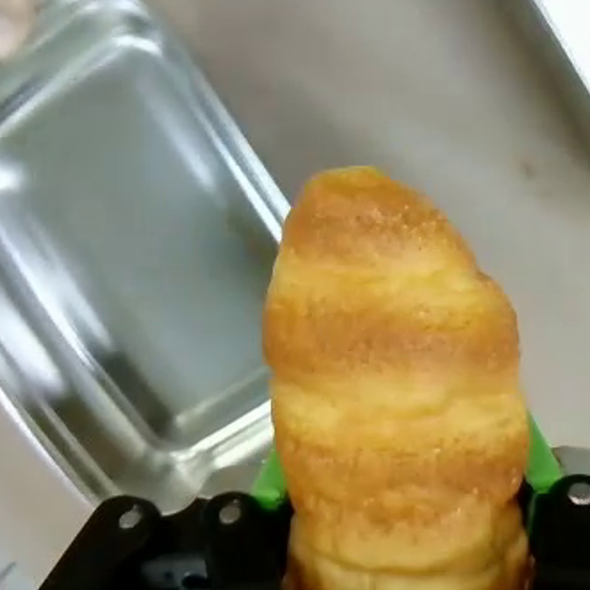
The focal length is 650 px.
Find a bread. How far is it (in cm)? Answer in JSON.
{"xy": [396, 380], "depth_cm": 10.0}
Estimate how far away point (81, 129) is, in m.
0.244
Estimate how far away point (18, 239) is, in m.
0.248
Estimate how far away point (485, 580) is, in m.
0.095
